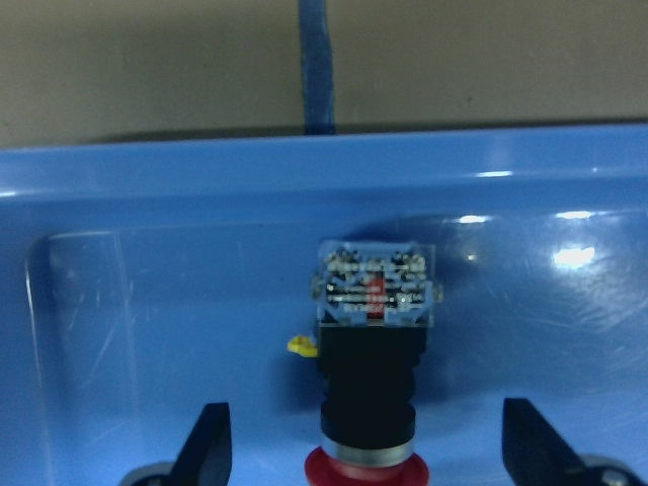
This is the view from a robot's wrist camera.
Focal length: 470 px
[request] How much farther than pixel x=346, y=387 is pixel x=619, y=105 from the camera in inches? Number only.
[reply] 0.9
[request] How much farther than pixel x=374, y=266 is pixel x=600, y=300 from the camera in inches? Number only.
[reply] 1.3
[request] Camera distance of pixel x=314, y=126 in inches? Number only.
[reply] 6.1
[request] Where along the depth axis is pixel x=160, y=313, counting from the camera in inches? Number only.
[reply] 6.2
[request] What depth would a depth sensor at the camera report for pixel x=484, y=360 in inches? Number only.
[reply] 6.5
